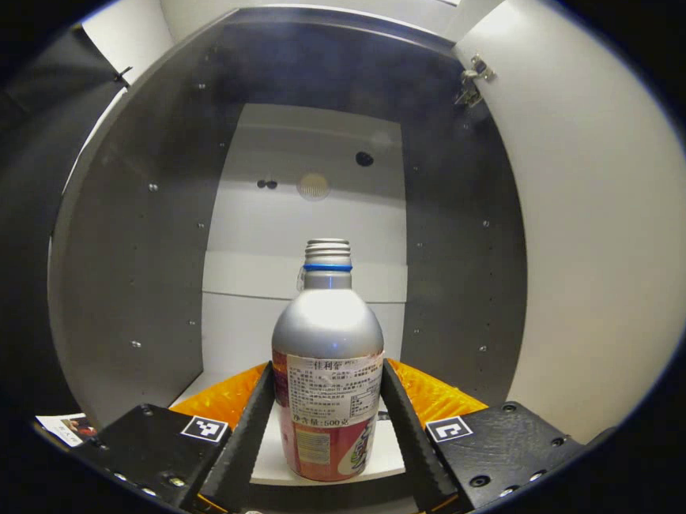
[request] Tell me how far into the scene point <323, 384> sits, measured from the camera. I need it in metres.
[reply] The distance from the camera to point <323, 384> is 0.106 m.
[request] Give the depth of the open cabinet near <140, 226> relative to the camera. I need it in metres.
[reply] Relative to the camera, the open cabinet near <140, 226> sits at a depth of 0.171 m.
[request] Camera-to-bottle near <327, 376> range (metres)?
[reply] The distance from the camera to the bottle near <327, 376> comes out to 0.107 m.
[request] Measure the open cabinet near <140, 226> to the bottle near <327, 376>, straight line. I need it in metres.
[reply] The 3D distance between the open cabinet near <140, 226> and the bottle near <327, 376> comes to 0.207 m.
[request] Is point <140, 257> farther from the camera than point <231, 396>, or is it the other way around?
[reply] Of point <140, 257> and point <231, 396>, the more remote from the camera is point <140, 257>.
